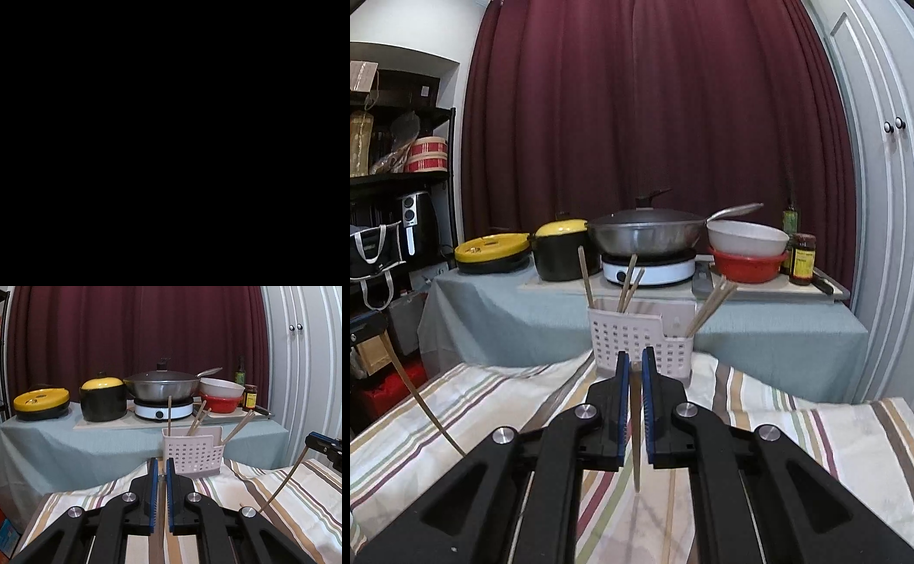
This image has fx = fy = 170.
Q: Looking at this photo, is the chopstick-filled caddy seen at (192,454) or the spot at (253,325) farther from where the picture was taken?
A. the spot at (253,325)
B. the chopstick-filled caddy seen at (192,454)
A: A.
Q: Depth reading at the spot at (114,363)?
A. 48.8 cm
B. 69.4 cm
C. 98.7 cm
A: C.
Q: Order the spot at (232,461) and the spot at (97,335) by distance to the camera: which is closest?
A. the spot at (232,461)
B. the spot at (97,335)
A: A.
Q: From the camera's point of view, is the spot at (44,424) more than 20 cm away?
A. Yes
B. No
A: A.
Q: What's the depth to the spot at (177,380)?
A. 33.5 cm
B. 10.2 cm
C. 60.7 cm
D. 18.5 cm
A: C.
